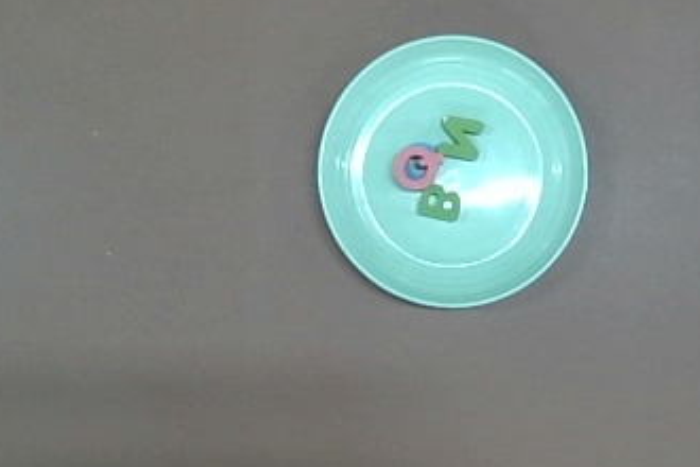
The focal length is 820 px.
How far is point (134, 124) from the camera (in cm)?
62.3
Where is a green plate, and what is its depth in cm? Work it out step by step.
Position in the image: (452, 158)
Edge pixels: (452, 37), (452, 306)
Span in the image = 306 - 37 = 269 px
Physical span ≈ 19.8 cm
Distance = focal length × physical span / span in the image = 820 × 19.8 / 269 = 60.4 cm
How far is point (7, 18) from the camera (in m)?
0.617
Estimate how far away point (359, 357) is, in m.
0.636
